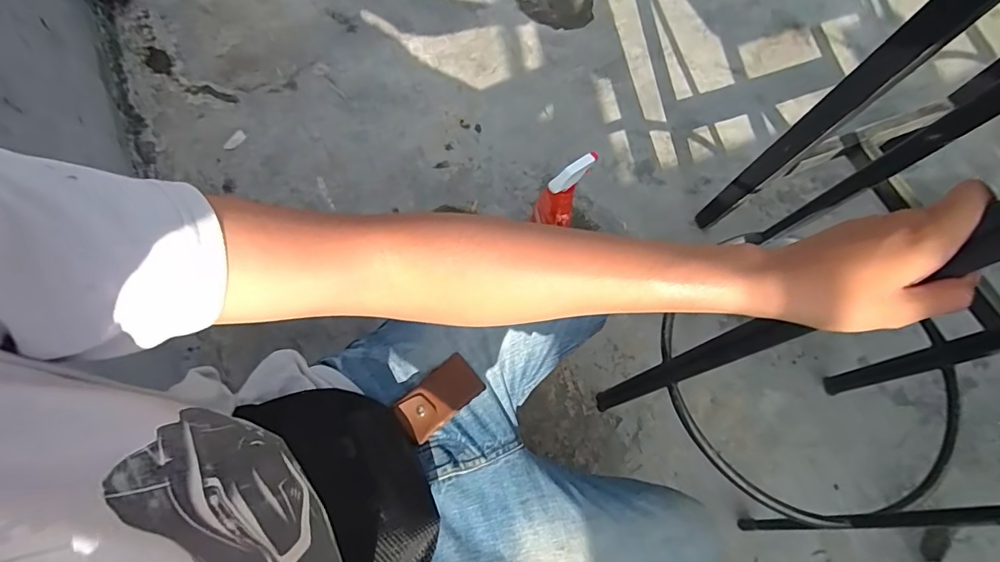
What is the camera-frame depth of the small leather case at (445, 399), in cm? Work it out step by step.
Opposite edges: (404, 428), (472, 368)
Physical size parallel to the image plane: about 9.9 cm
Apparent size = sqrt((472 - 404)^2 + (428 - 368)^2) = 91 px
Focal length: about 480 px
Depth = focal length * physical size / apparent size = 480 * 9.9 / 91 = 52.2 cm
